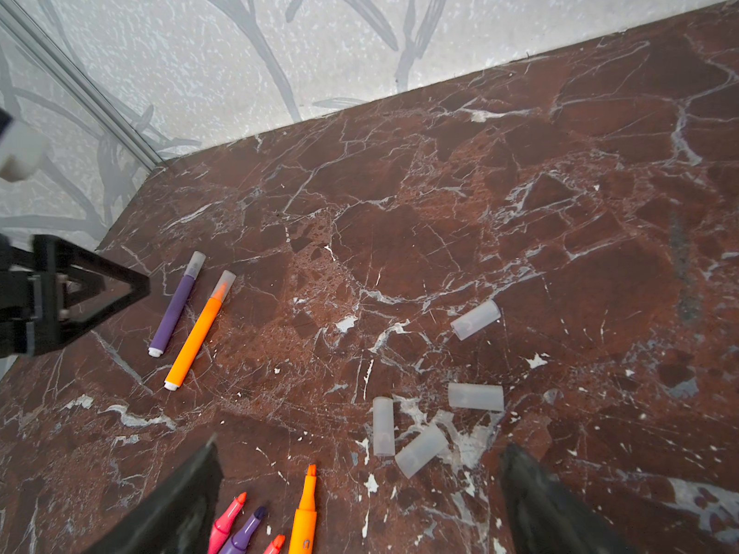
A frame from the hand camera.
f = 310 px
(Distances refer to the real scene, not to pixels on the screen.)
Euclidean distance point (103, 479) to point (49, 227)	49.3 centimetres
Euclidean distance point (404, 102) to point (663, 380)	42.2 centimetres
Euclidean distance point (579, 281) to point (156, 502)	28.1 centimetres
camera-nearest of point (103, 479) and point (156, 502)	point (156, 502)
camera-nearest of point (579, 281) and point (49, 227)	point (579, 281)
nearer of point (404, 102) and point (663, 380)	point (663, 380)
